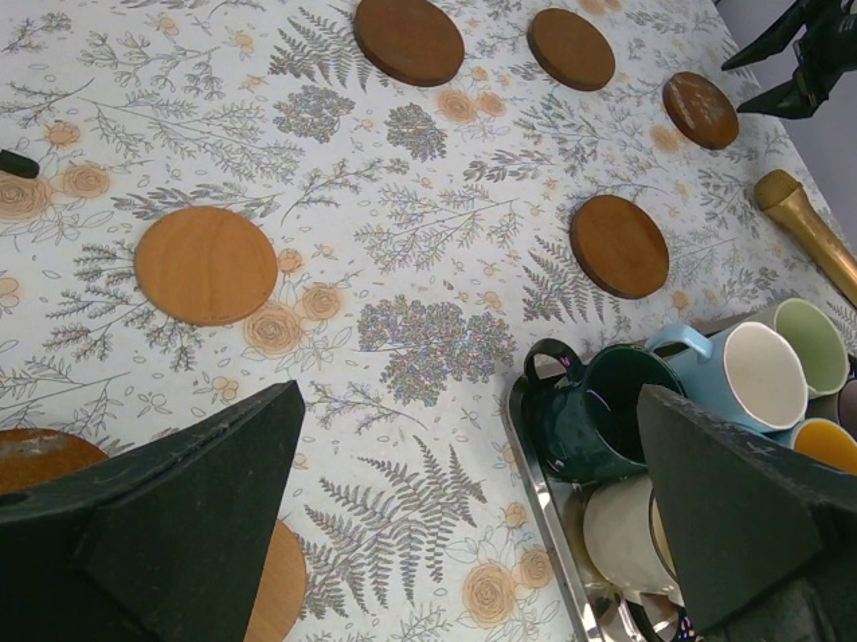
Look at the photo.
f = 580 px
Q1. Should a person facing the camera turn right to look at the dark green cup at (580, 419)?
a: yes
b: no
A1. b

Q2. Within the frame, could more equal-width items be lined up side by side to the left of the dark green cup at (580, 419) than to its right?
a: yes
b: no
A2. a

